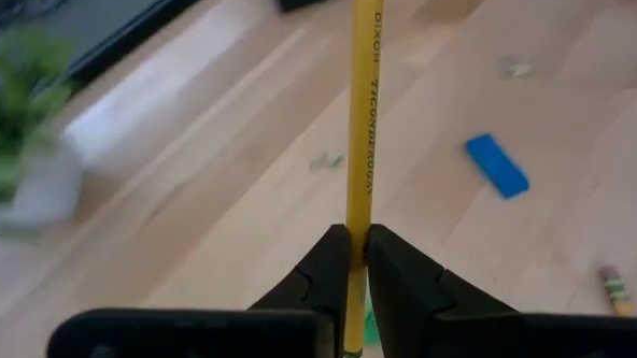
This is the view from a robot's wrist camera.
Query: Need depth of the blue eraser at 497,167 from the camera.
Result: Depth: 0.257 meters.
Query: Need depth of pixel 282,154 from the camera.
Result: Depth: 0.290 meters.
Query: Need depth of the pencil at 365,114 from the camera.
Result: Depth: 0.092 meters.
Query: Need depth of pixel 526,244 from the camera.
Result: Depth: 0.229 meters.
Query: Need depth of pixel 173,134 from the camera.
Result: Depth: 0.315 meters.
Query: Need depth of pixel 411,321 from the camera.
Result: Depth: 0.061 meters.
